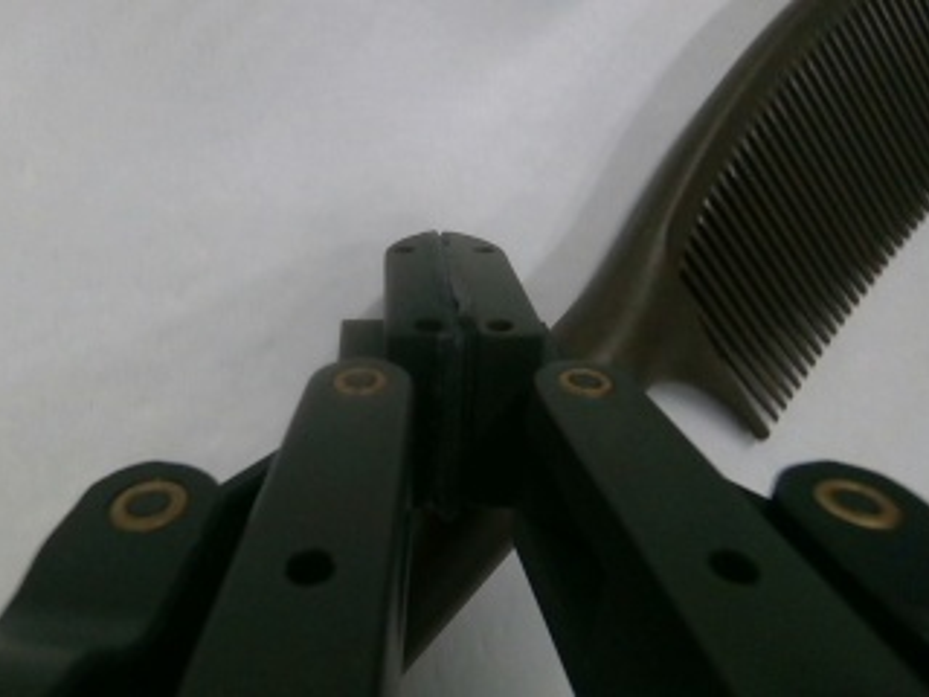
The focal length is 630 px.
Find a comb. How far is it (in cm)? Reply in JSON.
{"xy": [854, 111], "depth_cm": 11.2}
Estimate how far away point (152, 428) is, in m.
0.101
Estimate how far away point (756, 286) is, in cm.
10.7
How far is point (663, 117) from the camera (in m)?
0.118
